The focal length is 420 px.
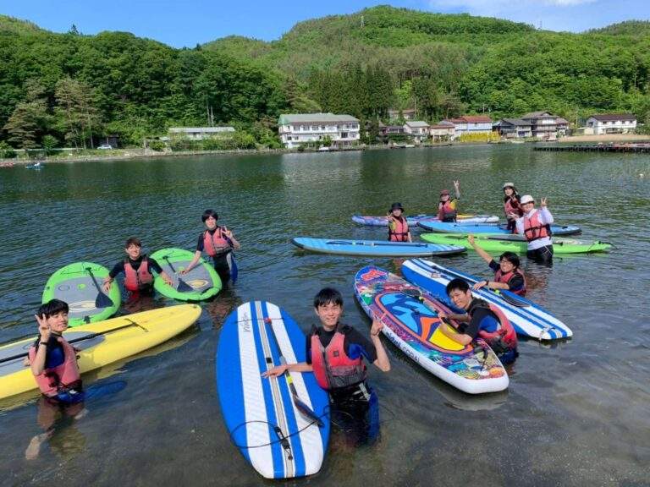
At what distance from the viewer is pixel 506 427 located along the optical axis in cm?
590

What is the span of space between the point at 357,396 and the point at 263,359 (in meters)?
1.87

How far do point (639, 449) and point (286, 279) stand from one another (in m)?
9.30

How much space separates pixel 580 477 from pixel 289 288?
833 centimetres

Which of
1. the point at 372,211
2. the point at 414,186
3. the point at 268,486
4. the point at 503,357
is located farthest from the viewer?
the point at 414,186

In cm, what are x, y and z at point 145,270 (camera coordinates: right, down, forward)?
(-471, 72, 1110)

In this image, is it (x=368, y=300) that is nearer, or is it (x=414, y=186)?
(x=368, y=300)

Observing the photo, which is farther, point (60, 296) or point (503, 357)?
point (60, 296)

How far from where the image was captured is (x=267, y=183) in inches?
1543

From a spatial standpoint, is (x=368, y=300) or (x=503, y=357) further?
(x=368, y=300)

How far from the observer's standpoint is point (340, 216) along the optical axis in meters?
23.7

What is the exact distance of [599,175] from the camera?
35.4m

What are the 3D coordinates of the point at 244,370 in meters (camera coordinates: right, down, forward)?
(-1.29, 2.03, 6.71)

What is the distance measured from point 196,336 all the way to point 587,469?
7268 mm

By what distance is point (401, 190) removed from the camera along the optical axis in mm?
32781

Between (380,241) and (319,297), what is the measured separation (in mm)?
10204

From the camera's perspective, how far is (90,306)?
9789mm

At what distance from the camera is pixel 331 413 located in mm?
6012

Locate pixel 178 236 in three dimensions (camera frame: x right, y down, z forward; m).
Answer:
(-6.78, -0.33, 19.47)

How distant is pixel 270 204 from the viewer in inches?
1101

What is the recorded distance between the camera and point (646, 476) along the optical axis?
4926mm

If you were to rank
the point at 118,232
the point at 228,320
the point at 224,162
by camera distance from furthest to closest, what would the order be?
the point at 224,162 > the point at 118,232 > the point at 228,320

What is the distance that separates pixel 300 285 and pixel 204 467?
7.27 metres
